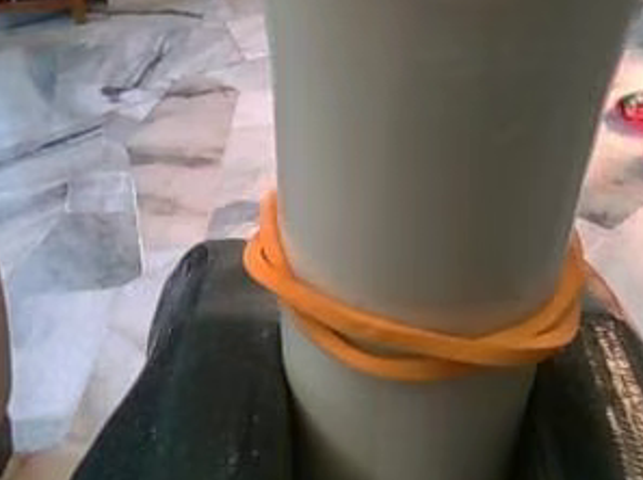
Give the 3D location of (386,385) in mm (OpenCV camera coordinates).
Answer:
(5, 10, 63)

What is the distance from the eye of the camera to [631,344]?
81 millimetres

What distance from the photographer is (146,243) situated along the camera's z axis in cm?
159.1

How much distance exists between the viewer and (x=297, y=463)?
0.073 metres

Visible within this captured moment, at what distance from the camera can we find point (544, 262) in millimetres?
63

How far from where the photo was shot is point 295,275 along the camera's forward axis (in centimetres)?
6.4

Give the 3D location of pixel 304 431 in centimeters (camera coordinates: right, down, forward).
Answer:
(-0.1, 1.5, 7.1)

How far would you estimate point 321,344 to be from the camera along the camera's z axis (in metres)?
0.064

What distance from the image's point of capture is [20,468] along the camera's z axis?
1.175m

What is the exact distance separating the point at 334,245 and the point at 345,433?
1.7 cm

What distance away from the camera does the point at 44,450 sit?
1196mm

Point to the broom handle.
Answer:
(425, 249)

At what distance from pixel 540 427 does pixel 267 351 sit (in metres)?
0.024
